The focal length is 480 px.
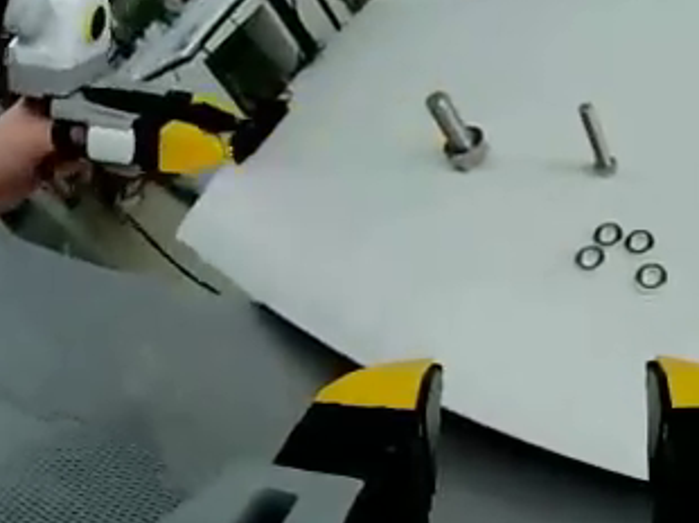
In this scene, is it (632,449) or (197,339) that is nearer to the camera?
(632,449)

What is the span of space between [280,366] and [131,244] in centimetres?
285.2

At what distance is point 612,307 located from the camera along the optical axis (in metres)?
0.245

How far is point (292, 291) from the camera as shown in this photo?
1.429 ft

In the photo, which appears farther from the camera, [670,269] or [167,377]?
[167,377]

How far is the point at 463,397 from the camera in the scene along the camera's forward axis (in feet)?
0.915

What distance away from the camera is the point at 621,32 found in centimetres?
35.7

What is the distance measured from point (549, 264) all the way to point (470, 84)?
0.245 meters

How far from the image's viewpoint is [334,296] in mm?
398

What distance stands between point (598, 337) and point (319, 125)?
0.449 metres

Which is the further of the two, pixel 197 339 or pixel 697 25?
pixel 197 339

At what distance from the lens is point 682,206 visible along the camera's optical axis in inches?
9.54

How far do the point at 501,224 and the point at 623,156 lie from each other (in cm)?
10.2

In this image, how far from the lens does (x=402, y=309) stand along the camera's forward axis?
1.133 ft

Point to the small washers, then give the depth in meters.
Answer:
(607, 233), 0.270 meters

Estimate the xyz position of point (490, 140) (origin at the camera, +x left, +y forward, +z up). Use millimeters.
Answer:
(-119, 384, 103)

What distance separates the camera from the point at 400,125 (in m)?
0.482

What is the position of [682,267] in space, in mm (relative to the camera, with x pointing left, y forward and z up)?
(-186, 226, -11)
